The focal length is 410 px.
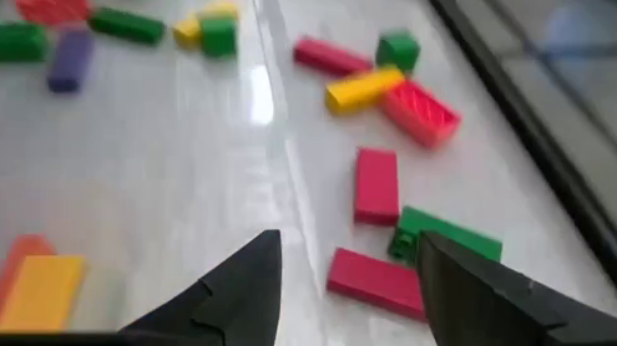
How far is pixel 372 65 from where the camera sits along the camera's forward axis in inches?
15.54

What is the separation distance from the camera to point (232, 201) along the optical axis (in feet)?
0.975

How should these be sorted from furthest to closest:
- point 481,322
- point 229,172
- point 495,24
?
point 495,24
point 229,172
point 481,322

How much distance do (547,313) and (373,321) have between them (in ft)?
0.647

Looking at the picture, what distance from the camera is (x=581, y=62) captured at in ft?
6.476

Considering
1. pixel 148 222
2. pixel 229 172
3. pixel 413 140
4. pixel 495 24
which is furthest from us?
pixel 495 24

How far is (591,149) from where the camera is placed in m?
1.588

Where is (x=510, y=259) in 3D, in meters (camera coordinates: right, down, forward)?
(0.141, 0.061, 0.286)

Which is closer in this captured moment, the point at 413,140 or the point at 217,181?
the point at 217,181

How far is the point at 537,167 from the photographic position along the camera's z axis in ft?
1.132

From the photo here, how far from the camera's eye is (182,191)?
29.9 centimetres

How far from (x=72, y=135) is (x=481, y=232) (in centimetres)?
32.4

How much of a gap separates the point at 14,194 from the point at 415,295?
281 mm

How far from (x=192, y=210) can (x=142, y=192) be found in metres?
0.041

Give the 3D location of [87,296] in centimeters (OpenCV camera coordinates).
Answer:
(-13.4, 7.5, 24.3)

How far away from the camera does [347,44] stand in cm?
44.1

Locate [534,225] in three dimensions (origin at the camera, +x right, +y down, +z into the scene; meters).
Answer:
(0.169, 0.040, 0.306)

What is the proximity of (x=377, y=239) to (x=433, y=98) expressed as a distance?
5.55 inches

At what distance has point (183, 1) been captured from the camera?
0.468m

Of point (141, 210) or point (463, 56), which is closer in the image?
point (141, 210)

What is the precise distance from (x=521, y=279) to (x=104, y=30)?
1.458 feet

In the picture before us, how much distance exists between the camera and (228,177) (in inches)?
12.24

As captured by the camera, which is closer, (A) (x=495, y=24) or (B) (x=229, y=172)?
(B) (x=229, y=172)
